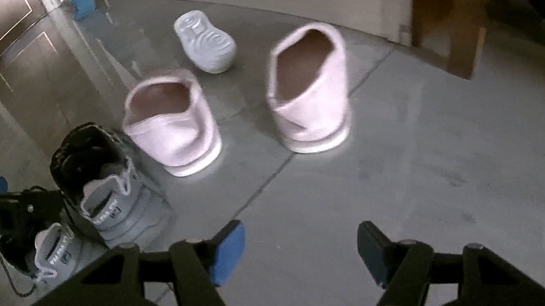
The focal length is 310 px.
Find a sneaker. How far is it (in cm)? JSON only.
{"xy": [297, 56], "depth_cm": 37.9}
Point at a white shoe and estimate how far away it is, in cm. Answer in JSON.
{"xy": [210, 49], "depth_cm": 42.7}
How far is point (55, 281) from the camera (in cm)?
21.1
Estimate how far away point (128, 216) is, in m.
0.249
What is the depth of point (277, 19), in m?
0.516
